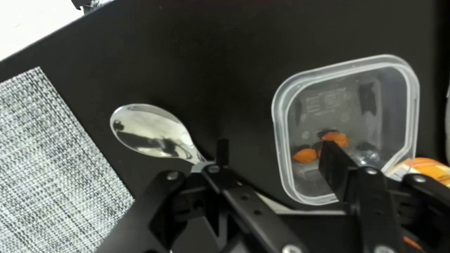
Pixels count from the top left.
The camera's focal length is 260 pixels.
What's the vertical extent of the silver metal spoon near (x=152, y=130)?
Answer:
0.7 inches.
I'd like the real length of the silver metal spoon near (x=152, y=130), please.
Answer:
2.0 inches.
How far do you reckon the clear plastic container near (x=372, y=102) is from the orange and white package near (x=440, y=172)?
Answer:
2.8 inches.
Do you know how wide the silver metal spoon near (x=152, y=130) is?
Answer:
1.3 inches.
